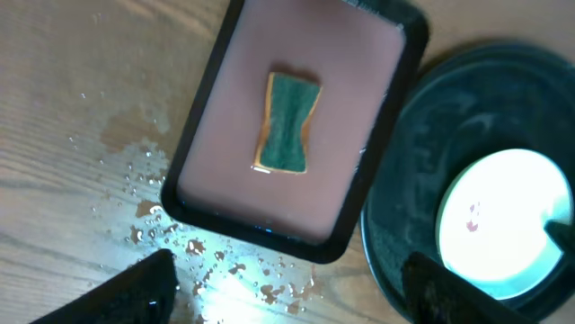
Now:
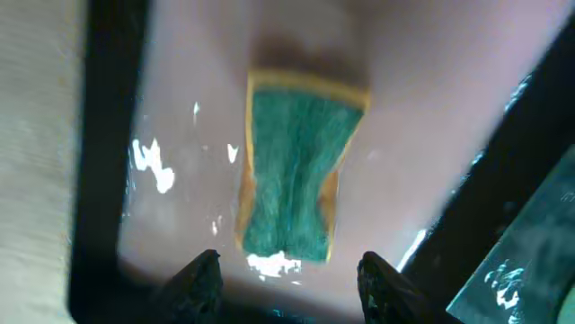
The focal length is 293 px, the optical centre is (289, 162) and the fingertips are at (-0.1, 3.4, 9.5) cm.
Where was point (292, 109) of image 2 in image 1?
[290, 86]
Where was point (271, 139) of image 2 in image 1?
[280, 99]
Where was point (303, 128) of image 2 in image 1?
[294, 96]
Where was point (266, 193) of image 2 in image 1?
[276, 127]
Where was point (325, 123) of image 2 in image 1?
[304, 93]
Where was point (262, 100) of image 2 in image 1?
[278, 81]
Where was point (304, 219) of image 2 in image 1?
[294, 143]
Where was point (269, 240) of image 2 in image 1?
[275, 155]
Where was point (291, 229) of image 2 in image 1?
[287, 150]
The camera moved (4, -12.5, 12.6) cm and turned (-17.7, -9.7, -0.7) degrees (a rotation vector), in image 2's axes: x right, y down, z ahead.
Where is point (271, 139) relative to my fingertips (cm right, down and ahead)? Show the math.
Match in image 1: (280, 99)
Lens distortion: small
Corrected for the turn = (280, 99) rotated by (17.7, 9.7, 0.7) degrees = (334, -7)
Shift in y = -7 - 139 = -146 px
Pixels from centre = -7 - 162 = -169 px
Depth = (focal length × move down - pixels from centre × move ahead) / shift = (293 × (-12.5) - (-169) × 12.6) / (-146) = (-3662.5 - (-2129.4)) / (-146) = -1533.1 / (-146) = 10.5 cm
Right of the camera = (x - centre x) × depth / focal length = (271 - 289) × 10.5 / 293 = -0.6 cm
Down from the camera = (y - centre y) × depth / focal length = (139 - 162) × 10.5 / 293 = -0.8 cm
From the fingertips = (right, down, depth) - fingertips = (-0.6, -0.8, 10.5) - (-0.1, 3.4, 9.5) = (-0.5, -4.2, 1.0) cm
Would closing now pinch that exact spot? no
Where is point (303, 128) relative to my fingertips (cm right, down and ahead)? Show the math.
Match in image 1: (294, 96)
Lens distortion: small
Corrected for the turn = (294, 96) rotated by (17.7, 9.7, 0.7) degrees = (350, -12)
Shift in y = -12 - 128 = -140 px
Pixels from centre = -12 - 162 = -174 px
Depth = (focal length × move down - pixels from centre × move ahead) / shift = (293 × (-12.5) - (-174) × 12.6) / (-140) = (-3662.5 - (-2192.4)) / (-140) = -1470.1 / (-140) = 10.5 cm
Right of the camera = (x - centre x) × depth / focal length = (303 - 289) × 10.5 / 293 = 0.5 cm
Down from the camera = (y - centre y) × depth / focal length = (128 - 162) × 10.5 / 293 = -1.2 cm
From the fingertips = (right, down, depth) - fingertips = (0.5, -1.2, 10.5) - (-0.1, 3.4, 9.5) = (0.6, -4.6, 1.0) cm
Would closing now pinch that exact spot? no
